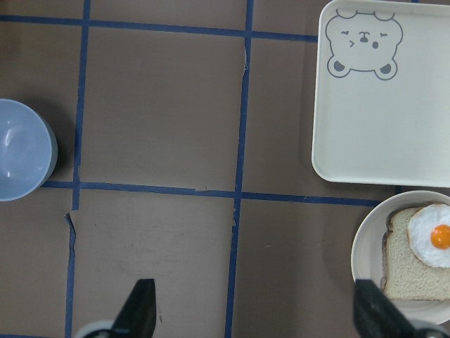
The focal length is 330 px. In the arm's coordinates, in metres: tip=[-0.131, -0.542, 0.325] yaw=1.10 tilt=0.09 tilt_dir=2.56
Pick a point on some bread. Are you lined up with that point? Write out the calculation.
Bread: pixel (408, 279)
Where the gripper would land: (233, 205)
Offset right in the picture ≈ 0.254 m
Offset up in the picture ≈ -0.111 m
Picture right, in the arm's axes = (cos(yaw), sin(yaw)) = (cos(1.10), sin(1.10)) = (0.454, 0.891)
Picture up, in the arm's axes = (-sin(yaw), cos(yaw)) = (-0.891, 0.454)
Move = offset right × picture right + offset up × picture up = 0.254 × (0.454, 0.891) + (-0.111) × (-0.891, 0.454) = (0.214, 0.176) m
Goal = tip + move = (-0.131, -0.542) + (0.214, 0.176) = (0.083, -0.366) m
Distance to move = √(0.214² + 0.176²) = 0.277 m
Lined up (within 0.02 m)? 0.277 ≥ 0.02, so no
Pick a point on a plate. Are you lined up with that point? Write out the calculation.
Plate: pixel (366, 249)
Where the gripper would land: (233, 205)
Offset right in the picture ≈ 0.198 m
Offset up in the picture ≈ -0.069 m
Picture right, in the arm's axes = (cos(yaw), sin(yaw)) = (cos(1.10), sin(1.10)) = (0.454, 0.891)
Picture up, in the arm's axes = (-sin(yaw), cos(yaw)) = (-0.891, 0.454)
Move = offset right × picture right + offset up × picture up = 0.198 × (0.454, 0.891) + (-0.069) × (-0.891, 0.454) = (0.151, 0.145) m
Goal = tip + move = (-0.131, -0.542) + (0.151, 0.145) = (0.020, -0.397) m
Distance to move = √(0.151² + 0.145²) = 0.209 m
Lined up (within 0.02 m)? 0.209 ≥ 0.02, so no
